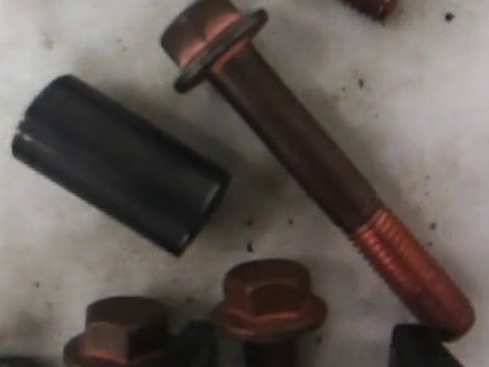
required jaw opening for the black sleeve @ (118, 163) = 0.7 inches
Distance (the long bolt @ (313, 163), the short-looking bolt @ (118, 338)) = 1.8 inches
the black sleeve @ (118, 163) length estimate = 1.4 inches
